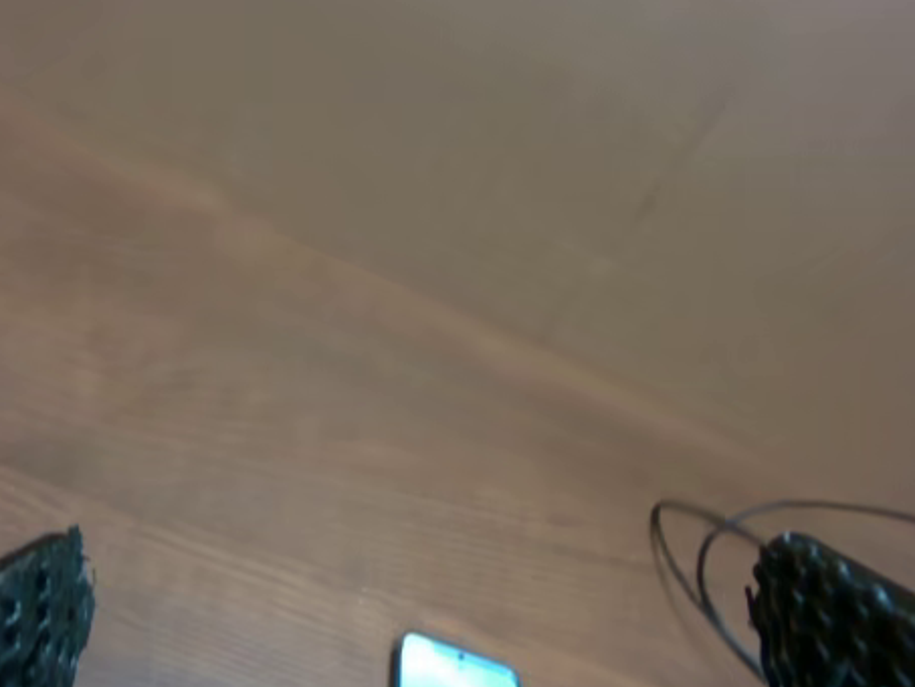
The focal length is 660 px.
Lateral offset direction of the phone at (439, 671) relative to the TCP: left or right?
right
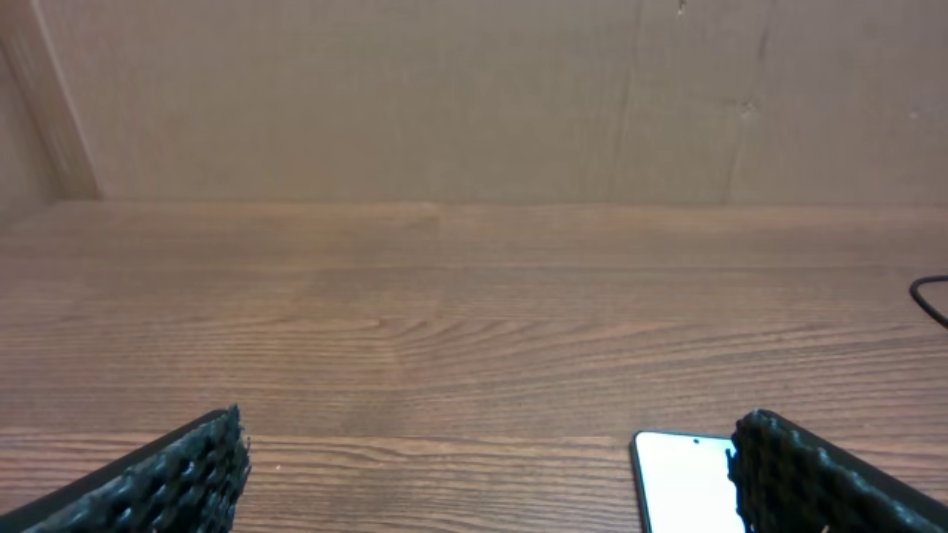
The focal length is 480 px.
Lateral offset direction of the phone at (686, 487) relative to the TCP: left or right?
right
